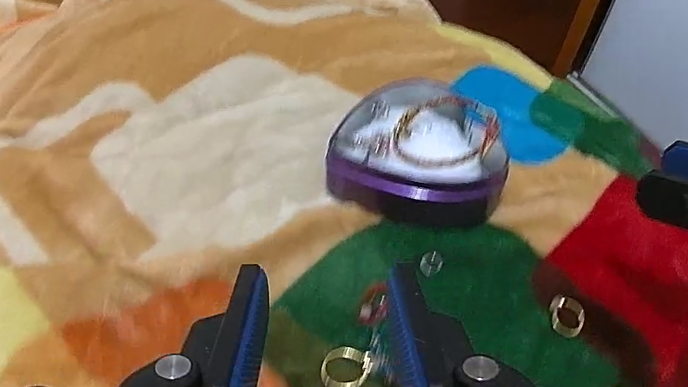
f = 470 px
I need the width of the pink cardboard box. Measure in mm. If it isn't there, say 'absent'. absent
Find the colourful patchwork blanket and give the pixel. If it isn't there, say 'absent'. (83, 142)
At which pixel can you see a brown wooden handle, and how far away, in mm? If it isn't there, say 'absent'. absent
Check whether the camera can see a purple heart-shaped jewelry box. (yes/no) yes
